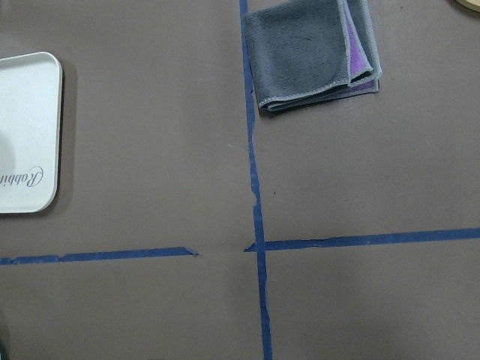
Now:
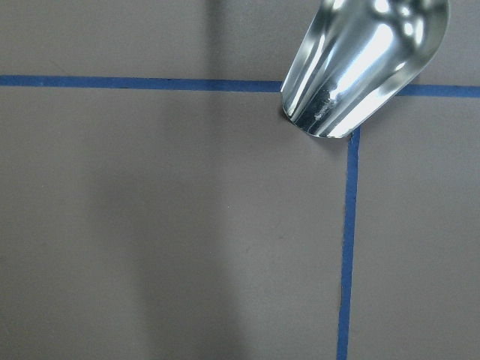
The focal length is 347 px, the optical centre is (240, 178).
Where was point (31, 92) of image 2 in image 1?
[358, 251]
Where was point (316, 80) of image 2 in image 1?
out of view
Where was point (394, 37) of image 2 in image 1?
out of view
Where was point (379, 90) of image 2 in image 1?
out of view
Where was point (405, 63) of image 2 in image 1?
out of view
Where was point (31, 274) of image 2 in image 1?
out of view
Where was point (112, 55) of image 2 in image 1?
[435, 210]
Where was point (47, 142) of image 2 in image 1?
[379, 296]
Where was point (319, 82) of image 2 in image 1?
out of view
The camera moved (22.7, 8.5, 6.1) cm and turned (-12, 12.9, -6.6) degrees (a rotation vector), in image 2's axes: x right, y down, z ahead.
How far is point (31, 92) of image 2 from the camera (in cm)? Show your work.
In image 1: (358, 251)
Lens distortion: small
Corrected for the turn = (358, 251) rotated by (12, -12.9, 6.6) degrees = (270, 183)
Parallax in x = 270 - 31 = 239 px
Pixels from centre = 270 - 240 = 30 px
Depth = (focal length × move right - pixels from centre × move ahead) / parallax = (347 × 22.7 - 30 × 6.1) / 239 = (7876.9 - 183) / 239 = 7693.9 / 239 = 32.2 cm
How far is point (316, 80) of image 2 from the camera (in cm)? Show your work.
In image 1: out of view, so can't triangulate
Depth by eye ≈ 29.1 cm
